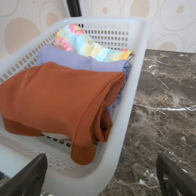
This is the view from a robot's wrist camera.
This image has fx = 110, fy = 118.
### Approach-axis distance from fingertips to the rust-orange skirt at pixel (51, 101), please. Give it in mm. No need to be exact. Number only.
69

### Quick one: lateral offset from the jaws to the lavender skirt at pixel (64, 57)? Give it in mm. No need to be exact. Number only. Count right as positive.
-81

### Before approaching the floral skirt at pixel (80, 40), how far must I move horizontally and vertically to be lined up? Give it in mm. No need to be exact. Number only. Use signs: + is right and up.
-54, 83

### Compute the distance along the gripper's forward axis from the finger tips to the lavender skirt at pixel (64, 57). Give it in mm. No need to be exact. Number only.
193

### Would a 200 millimeters advance of the TCP along its approach vector fall short of the basket at pixel (136, 71)?
no

### Would the gripper have to move left or right to meet the rust-orange skirt at pixel (51, 101)?
left

### how much further forward from the fingertips to the floral skirt at pixel (80, 40)
Give it in mm. No need to be exact. Number only.
251

### Horizontal alignment with the basket at pixel (136, 71) requires moving which way, left or right?
right

